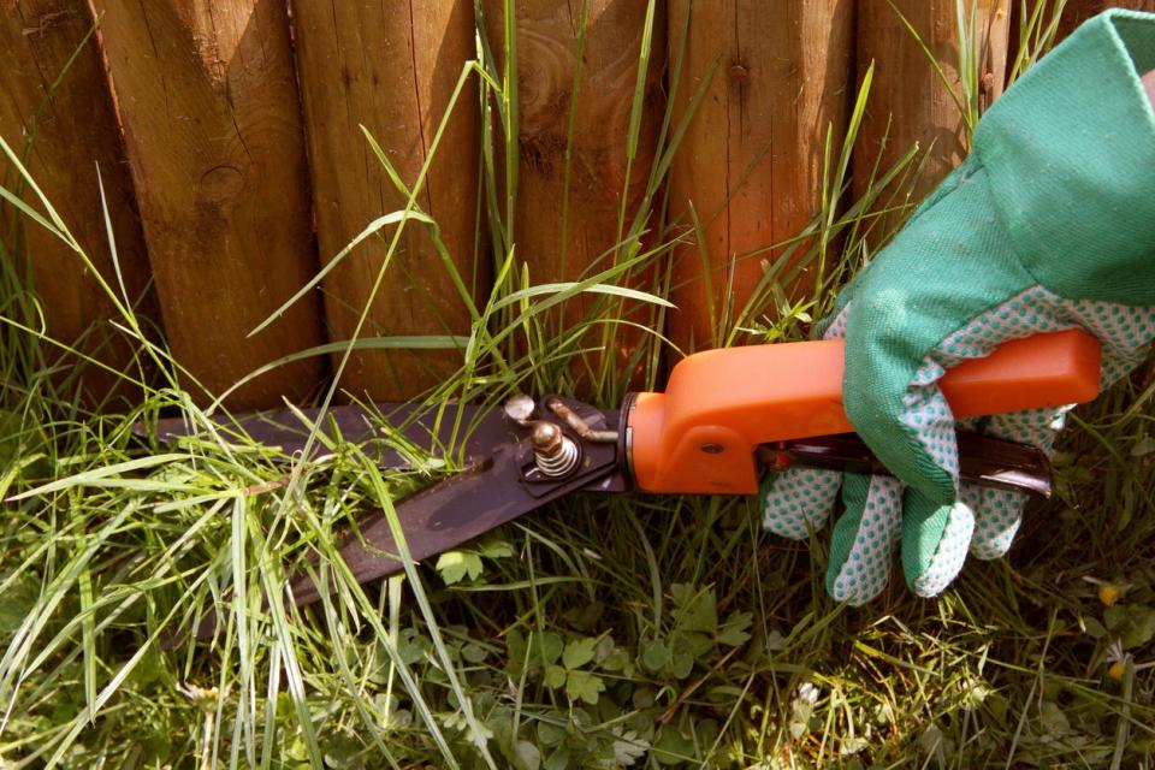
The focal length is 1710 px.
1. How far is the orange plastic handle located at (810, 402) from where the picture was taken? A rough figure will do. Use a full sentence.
The distance from the camera to the orange plastic handle located at (810, 402) is 55 centimetres.
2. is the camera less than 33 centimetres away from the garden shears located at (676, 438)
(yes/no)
no
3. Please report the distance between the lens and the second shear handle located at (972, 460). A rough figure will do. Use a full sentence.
The z-distance from the camera to the second shear handle located at (972, 460) is 56 centimetres.
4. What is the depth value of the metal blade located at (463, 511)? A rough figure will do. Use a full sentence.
The distance from the camera to the metal blade located at (463, 511) is 61 centimetres.
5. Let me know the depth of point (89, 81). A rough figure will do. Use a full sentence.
As far as I can tell, point (89, 81) is 62 centimetres from the camera.
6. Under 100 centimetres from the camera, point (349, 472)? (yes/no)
yes
